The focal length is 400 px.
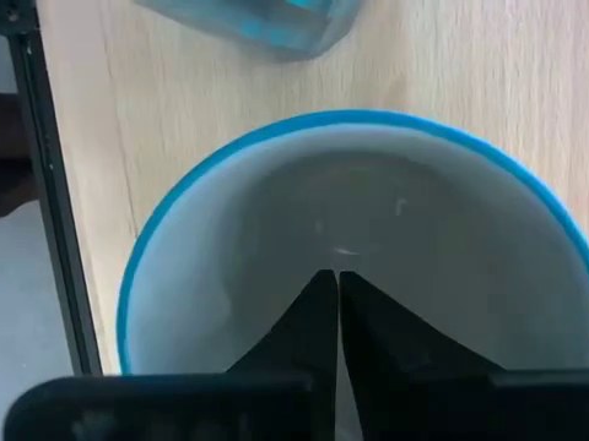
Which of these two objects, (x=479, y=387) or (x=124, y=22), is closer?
(x=479, y=387)

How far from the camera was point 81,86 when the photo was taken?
22.5 centimetres

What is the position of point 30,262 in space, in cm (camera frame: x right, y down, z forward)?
(-74.9, 12.0, 115.3)

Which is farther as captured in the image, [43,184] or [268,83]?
[43,184]

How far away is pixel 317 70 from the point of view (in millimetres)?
205

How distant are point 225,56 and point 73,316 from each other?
18.5 centimetres

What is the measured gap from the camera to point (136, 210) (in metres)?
0.23

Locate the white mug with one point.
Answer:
(366,233)

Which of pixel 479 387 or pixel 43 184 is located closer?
pixel 479 387

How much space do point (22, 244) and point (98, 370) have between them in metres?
1.09

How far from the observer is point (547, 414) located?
0.116 feet

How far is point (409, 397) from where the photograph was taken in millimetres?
59

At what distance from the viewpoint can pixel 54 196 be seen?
0.24 meters

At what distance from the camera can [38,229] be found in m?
1.13

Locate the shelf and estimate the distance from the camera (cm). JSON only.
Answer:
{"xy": [163, 85], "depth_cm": 21.9}

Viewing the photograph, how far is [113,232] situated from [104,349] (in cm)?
7.8

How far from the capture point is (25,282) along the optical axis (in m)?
1.17

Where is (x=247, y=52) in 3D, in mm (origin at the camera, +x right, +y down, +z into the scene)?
(-24, -88, 208)

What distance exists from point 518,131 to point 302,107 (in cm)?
11.0
